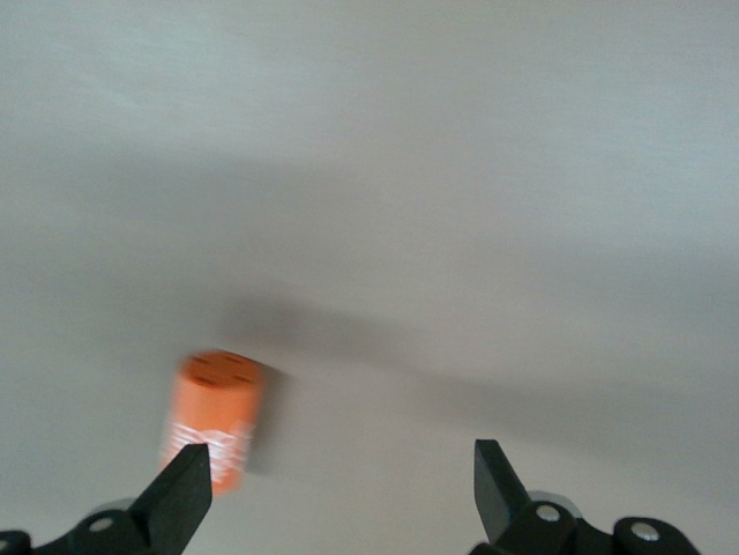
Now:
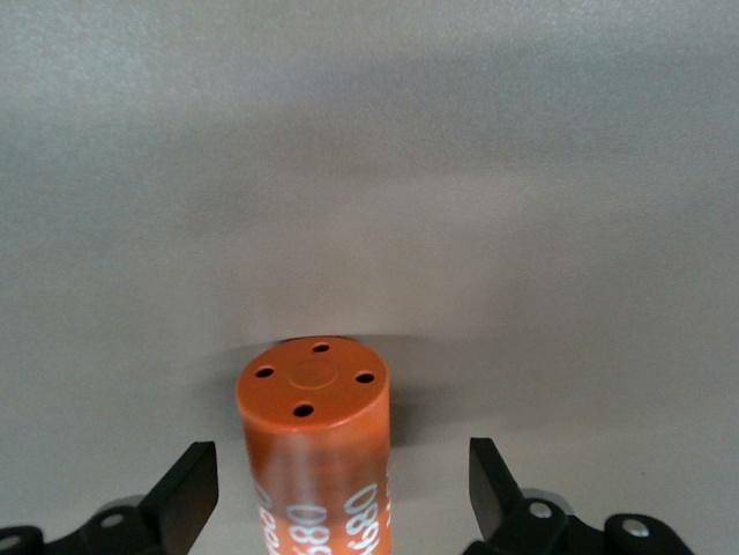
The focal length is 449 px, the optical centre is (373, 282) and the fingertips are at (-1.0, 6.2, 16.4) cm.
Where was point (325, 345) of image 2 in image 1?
[237, 359]
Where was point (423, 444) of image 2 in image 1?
[281, 442]
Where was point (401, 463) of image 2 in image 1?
[261, 449]
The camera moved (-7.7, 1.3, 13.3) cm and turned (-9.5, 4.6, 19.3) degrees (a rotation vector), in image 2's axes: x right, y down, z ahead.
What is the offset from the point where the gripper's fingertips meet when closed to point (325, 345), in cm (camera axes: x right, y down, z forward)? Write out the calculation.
Same point in image 1: (237, 359)
Lens distortion: small
Without the rotation = (237, 359) rotated by (9.5, -4.6, -19.3) degrees = (222, 333)
Shift in x = 222 - 325 = -103 px
Pixels from centre = 222 - 373 = -151 px
Depth = (focal length · move right - pixels from centre · move ahead) / shift = (449 · (-7.7) - (-151) · 13.3) / (-103) = (-3457.3 - (-2008.3)) / (-103) = -1449 / (-103) = 14.1 cm
Right of the camera = (x - centre x) · depth / focal length = (325 - 373) · 14.1 / 449 = -1.5 cm
Down from the camera = (y - centre y) · depth / focal length = (345 - 282) · 14.1 / 449 = 2.0 cm
From the fingertips = (right, down, depth) - fingertips = (-1.5, 2.0, 14.1) - (-1.0, 6.2, 16.4) = (-0.5, -4.2, -2.3) cm
If I closed now, would that point be between the fingertips? no
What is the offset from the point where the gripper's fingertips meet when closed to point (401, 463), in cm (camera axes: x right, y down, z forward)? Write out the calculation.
Same point in image 1: (261, 449)
Lens distortion: small
Without the rotation = (261, 449) rotated by (9.5, -4.6, -19.3) degrees = (277, 404)
Shift in x = 277 - 401 = -124 px
Pixels from centre = 277 - 373 = -96 px
Depth = (focal length · move right - pixels from centre · move ahead) / shift = (449 · (-7.7) - (-96) · 13.3) / (-124) = (-3457.3 - (-1276.8)) / (-124) = -2180.5 / (-124) = 17.6 cm
Right of the camera = (x - centre x) · depth / focal length = (401 - 373) · 17.6 / 449 = 1.1 cm
Down from the camera = (y - centre y) · depth / focal length = (463 - 282) · 17.6 / 449 = 7.1 cm
From the fingertips = (right, down, depth) - fingertips = (1.1, 7.1, 17.6) - (-1.0, 6.2, 16.4) = (2.1, 0.9, 1.2) cm
If I closed now, would that point be between the fingertips? maybe
